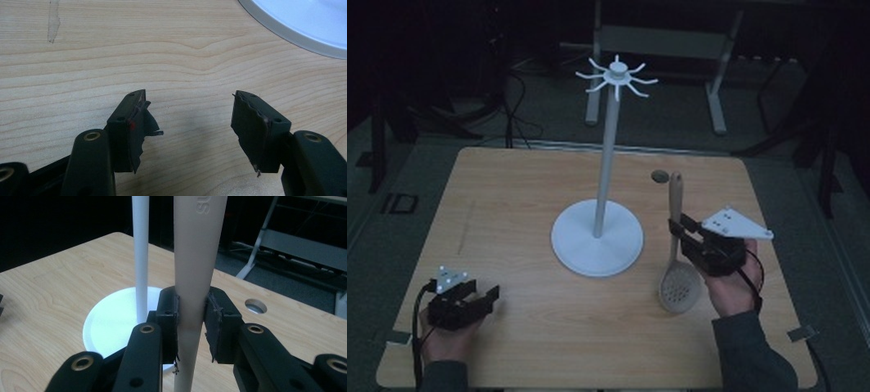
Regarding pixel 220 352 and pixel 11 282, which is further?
pixel 11 282

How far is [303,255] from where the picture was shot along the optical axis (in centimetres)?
146.4

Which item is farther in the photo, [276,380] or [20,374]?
[20,374]

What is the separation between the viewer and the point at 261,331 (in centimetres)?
6.9

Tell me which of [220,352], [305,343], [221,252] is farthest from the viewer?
[221,252]

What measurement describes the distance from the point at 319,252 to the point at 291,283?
1.165ft

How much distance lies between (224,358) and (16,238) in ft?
4.836

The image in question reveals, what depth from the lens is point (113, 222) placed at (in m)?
1.618

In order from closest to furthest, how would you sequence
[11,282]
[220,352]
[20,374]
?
[220,352], [20,374], [11,282]

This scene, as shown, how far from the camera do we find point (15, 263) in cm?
114.9

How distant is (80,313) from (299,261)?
2210 millimetres

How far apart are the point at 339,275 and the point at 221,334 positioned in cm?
235.4

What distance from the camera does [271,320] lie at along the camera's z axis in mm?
376

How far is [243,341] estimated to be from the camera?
6.7 centimetres

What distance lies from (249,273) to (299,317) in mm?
1459

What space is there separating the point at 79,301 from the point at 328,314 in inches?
22.00

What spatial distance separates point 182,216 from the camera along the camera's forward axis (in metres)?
0.067

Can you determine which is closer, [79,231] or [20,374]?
[20,374]

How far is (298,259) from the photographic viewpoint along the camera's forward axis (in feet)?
6.189

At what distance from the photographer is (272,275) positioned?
5.694 feet

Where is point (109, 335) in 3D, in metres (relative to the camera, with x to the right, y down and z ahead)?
(-0.111, 0.073, 0.310)

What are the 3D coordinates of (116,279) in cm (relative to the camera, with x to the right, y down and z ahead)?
(-14.4, -3.6, 45.2)

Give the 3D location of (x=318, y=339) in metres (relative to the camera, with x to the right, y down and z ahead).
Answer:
(0.285, 0.089, 0.346)
